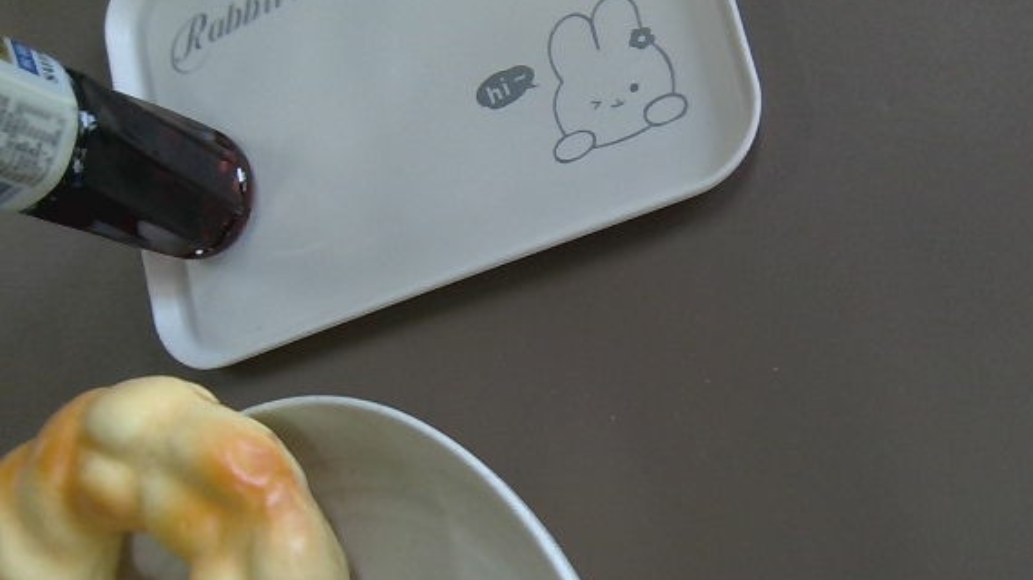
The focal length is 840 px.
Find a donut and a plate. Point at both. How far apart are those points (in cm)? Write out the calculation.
Donut: at (142, 455), depth ≈ 20.1 cm
Plate: at (441, 124), depth ≈ 33.8 cm
Difference across the image ≈ 13.3 cm
Depth difference = 33.8 - 20.1 = 13.7 cm
Straight-line distance = √(difference across the image² + depth difference²) = √(13.3² + 13.7²) = 19.1 cm
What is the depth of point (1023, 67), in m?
0.280
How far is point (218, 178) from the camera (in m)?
0.345
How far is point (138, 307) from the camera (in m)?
0.375
